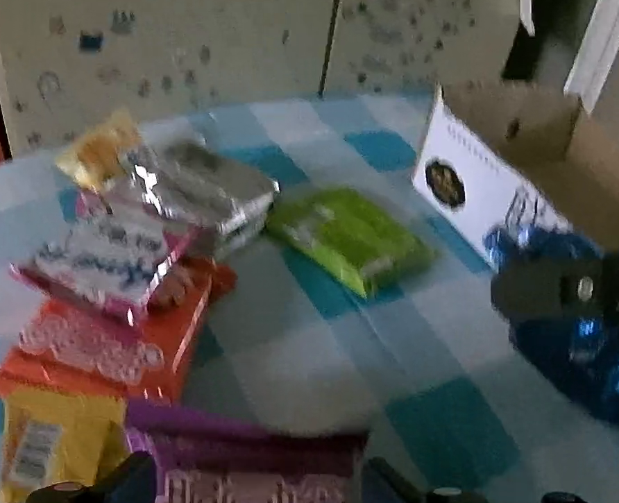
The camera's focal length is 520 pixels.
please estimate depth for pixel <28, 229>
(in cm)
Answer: Approx. 28.4 cm.
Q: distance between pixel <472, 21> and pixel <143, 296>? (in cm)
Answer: Approx. 45.3 cm.
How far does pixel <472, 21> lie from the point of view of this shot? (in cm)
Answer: Approx. 48.7 cm.
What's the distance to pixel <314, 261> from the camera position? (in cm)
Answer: Approx. 29.3 cm.
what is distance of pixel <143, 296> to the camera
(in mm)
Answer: Approx. 210 mm.
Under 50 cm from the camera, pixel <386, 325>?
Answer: Yes.
